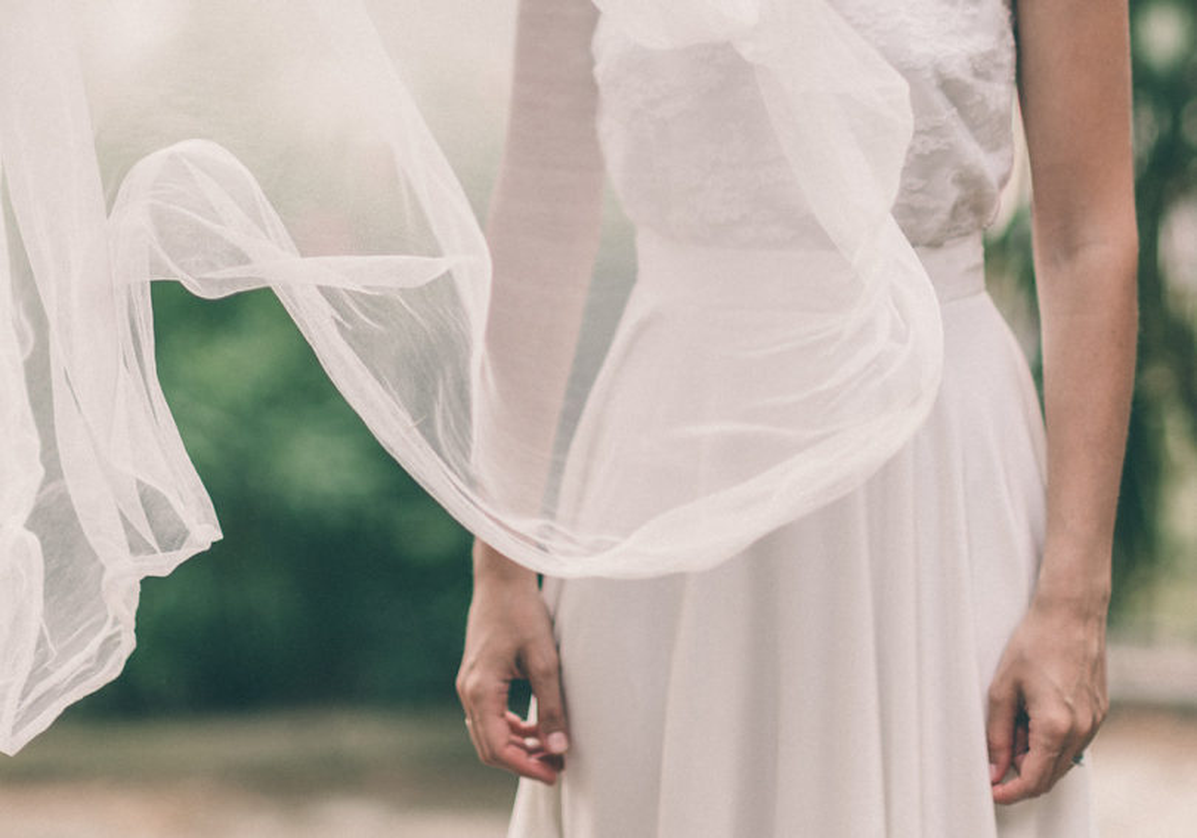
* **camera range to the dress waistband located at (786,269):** 139 cm
